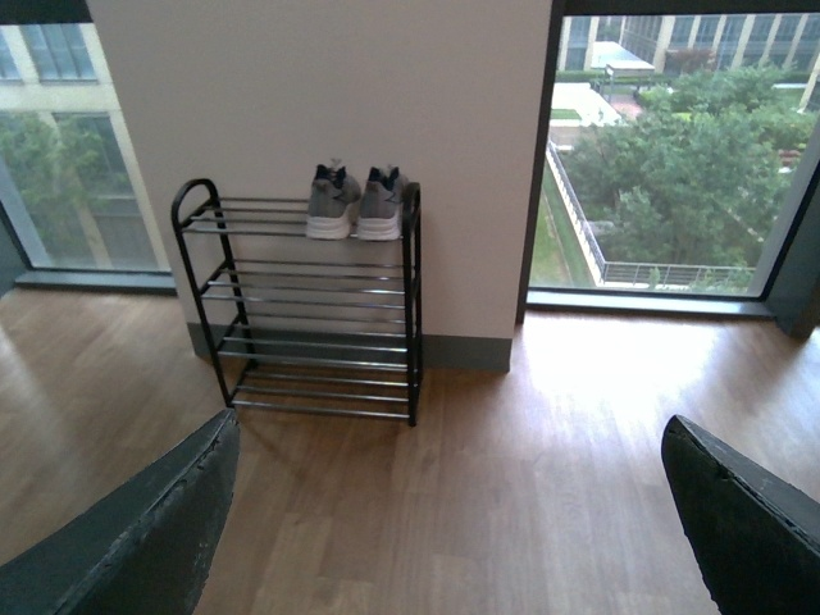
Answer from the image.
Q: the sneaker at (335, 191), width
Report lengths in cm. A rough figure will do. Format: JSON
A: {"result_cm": 9}
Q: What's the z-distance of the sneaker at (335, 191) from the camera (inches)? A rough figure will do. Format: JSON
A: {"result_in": 38}
